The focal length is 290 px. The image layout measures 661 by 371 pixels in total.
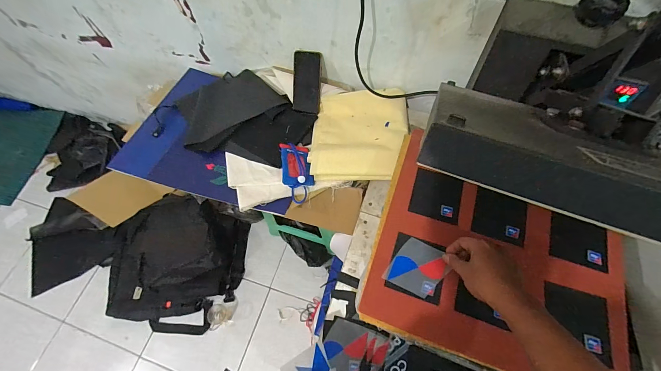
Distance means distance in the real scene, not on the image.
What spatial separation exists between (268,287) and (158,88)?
2.781 feet

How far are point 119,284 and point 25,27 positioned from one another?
103.2 centimetres

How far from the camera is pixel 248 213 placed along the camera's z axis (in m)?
1.365

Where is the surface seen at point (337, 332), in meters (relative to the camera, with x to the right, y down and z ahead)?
(0.015, 0.291, 0.575)

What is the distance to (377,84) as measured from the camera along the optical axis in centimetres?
81.3

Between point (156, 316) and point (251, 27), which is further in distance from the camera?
point (156, 316)

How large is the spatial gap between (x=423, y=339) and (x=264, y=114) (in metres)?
0.677

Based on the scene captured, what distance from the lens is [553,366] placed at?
11.68 inches

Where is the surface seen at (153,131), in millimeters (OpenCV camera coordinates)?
(-504, -153, 828)

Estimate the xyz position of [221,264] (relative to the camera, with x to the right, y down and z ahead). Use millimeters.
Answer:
(-454, 332, 1217)

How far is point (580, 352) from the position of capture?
293 millimetres

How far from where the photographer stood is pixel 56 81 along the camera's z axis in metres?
1.386

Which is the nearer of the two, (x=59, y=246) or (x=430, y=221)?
(x=430, y=221)

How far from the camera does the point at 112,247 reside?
135.6 centimetres

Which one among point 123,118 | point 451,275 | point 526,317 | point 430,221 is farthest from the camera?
point 123,118

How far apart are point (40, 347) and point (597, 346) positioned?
5.876 ft

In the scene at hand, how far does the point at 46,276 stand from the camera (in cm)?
128.7

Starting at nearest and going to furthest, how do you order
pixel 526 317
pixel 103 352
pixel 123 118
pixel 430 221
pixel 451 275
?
pixel 526 317
pixel 451 275
pixel 430 221
pixel 103 352
pixel 123 118

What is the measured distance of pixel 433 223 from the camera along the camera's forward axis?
532mm

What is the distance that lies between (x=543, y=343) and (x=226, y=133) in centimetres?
80.1

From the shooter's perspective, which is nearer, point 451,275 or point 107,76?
point 451,275

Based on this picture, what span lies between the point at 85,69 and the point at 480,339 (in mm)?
1660

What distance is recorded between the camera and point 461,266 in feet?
1.451
